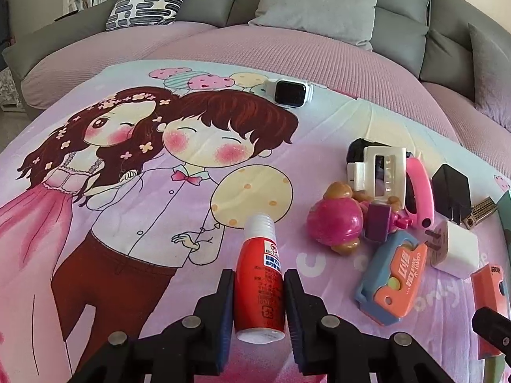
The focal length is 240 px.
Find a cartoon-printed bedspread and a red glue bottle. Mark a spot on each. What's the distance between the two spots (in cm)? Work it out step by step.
Cartoon-printed bedspread: pixel (110, 216), depth ≈ 16.2 cm
Red glue bottle: pixel (259, 294), depth ≈ 10.0 cm
Difference across the image ≈ 11.8 cm
Depth difference = 16.2 − 10.0 = 6.2 cm
Distance = √(difference across the image² + depth difference²) = √(11.8² + 6.2²) = 13.3 cm
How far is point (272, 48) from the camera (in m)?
0.444
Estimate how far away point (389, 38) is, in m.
0.601
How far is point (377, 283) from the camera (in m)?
0.132
